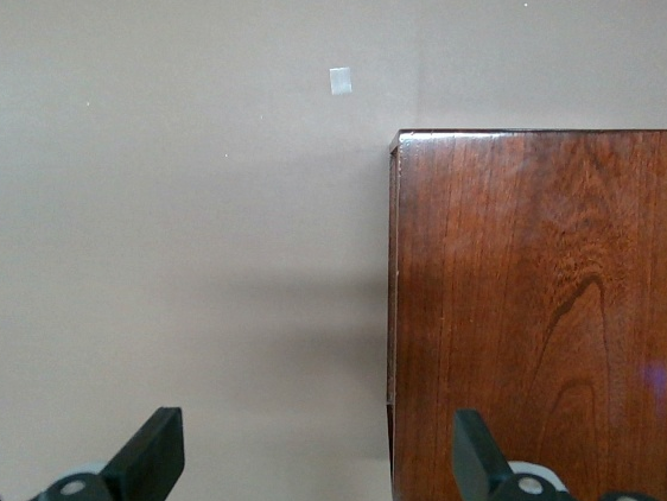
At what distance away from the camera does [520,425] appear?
385 millimetres

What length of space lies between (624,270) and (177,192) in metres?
0.496

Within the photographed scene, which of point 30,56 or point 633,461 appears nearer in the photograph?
point 633,461

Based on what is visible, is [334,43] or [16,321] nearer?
[334,43]

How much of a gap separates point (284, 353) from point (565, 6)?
0.542 meters

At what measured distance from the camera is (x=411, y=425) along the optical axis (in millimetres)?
393

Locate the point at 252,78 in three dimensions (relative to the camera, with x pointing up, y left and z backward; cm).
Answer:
(20.7, 9.8, -55.8)

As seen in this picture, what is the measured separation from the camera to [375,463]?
24.68 inches

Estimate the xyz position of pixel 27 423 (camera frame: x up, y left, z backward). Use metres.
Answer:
(-0.244, 0.432, -0.656)

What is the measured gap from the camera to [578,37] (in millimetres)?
523

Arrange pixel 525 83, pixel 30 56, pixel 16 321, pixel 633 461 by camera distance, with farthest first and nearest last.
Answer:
pixel 16 321, pixel 30 56, pixel 525 83, pixel 633 461

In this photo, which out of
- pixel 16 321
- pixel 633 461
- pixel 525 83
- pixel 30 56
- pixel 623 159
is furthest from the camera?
pixel 16 321

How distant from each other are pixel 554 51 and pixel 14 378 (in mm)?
822

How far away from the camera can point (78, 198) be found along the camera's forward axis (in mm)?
599

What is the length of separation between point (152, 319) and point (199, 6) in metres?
0.398

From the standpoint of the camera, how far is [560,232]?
357mm

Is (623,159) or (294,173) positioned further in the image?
(294,173)

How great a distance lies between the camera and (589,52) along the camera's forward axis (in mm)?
525

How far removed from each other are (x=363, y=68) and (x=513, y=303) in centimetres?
33.4

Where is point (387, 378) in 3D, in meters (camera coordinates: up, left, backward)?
(-0.167, -0.071, -0.600)

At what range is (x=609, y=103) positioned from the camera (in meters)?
0.532

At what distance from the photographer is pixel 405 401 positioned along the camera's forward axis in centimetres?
38.9

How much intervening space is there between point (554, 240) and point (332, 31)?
1.173 ft
